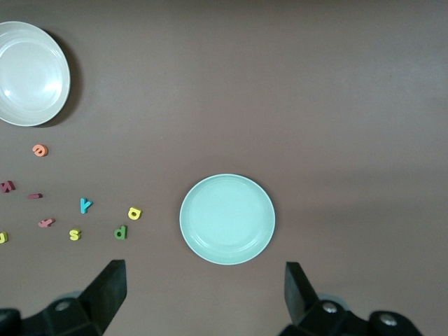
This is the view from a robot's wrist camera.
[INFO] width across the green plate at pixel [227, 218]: 8 inches
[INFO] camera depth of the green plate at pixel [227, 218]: 23 inches
